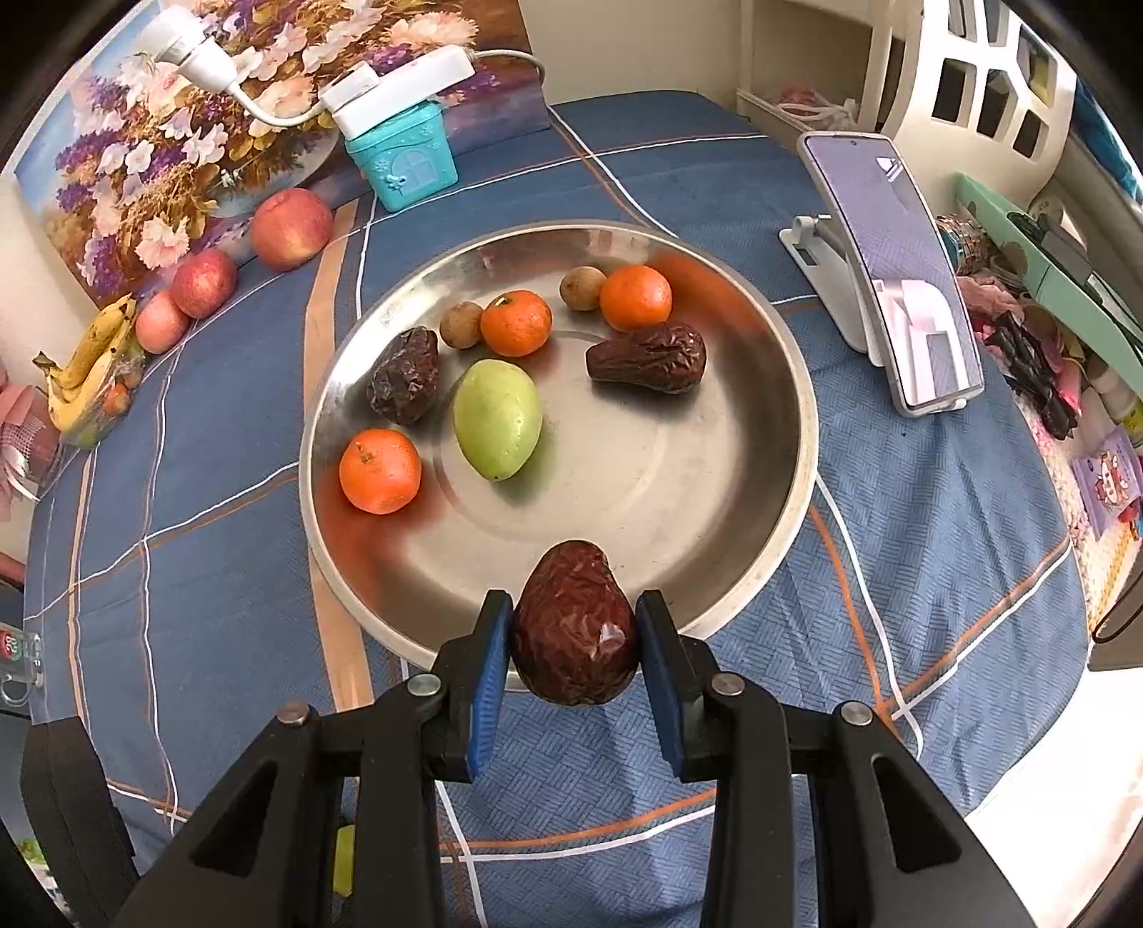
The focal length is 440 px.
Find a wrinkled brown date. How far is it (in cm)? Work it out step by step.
Position in the image: (576, 622)
Opposite edges: (513, 623), (635, 623)
Span in pixels = 635 - 513 = 122 px
True span ≈ 3.1 cm
Depth = focal length × true span / span in pixels = 440 × 3.1 / 122 = 11.2 cm
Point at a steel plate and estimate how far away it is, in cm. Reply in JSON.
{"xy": [750, 500], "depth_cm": 16.8}
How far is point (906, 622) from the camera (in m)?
0.142
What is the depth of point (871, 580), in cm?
15.6
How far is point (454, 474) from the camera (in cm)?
20.2
